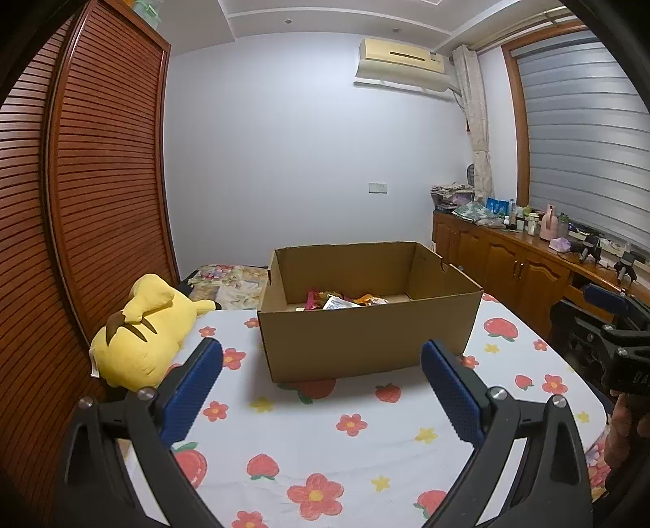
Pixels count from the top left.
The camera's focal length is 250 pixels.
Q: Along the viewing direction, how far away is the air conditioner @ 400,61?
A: The air conditioner @ 400,61 sits about 1.497m away.
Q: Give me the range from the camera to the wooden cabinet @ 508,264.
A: 1.299m.
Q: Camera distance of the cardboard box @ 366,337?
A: Roughly 0.301m from the viewpoint.
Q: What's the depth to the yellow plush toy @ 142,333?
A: Depth: 0.494m.
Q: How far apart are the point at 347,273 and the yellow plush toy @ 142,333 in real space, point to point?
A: About 0.529m apart.
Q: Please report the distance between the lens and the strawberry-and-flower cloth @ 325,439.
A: I'd say 0.239m.
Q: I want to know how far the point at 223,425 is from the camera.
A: Looks like 0.249m.
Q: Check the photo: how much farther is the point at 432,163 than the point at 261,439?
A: About 1.829m.
